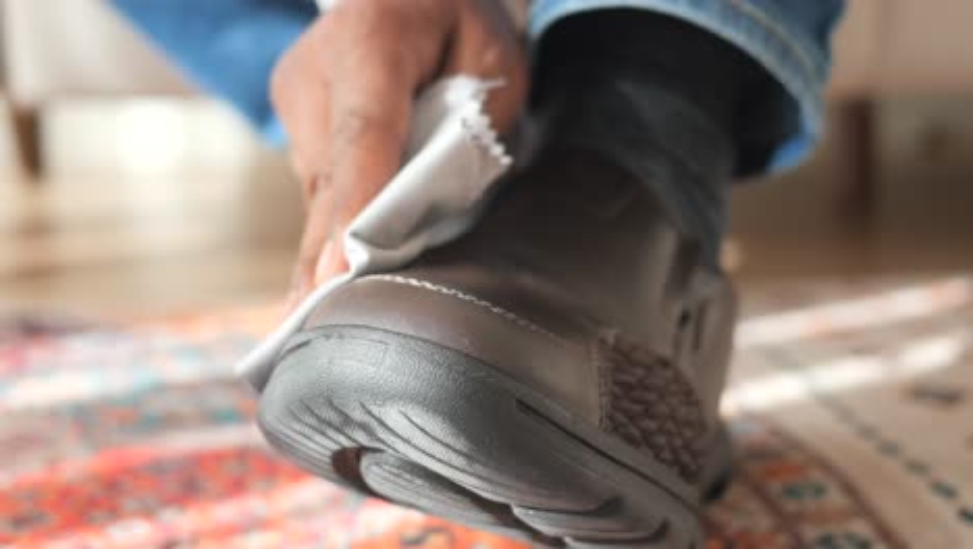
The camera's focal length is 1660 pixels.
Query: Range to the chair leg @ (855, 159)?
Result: 162.6 centimeters.
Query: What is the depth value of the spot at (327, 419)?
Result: 52.4 centimeters.
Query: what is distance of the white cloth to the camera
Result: 57.5 centimeters.
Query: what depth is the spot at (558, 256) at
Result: 58.5 centimeters.
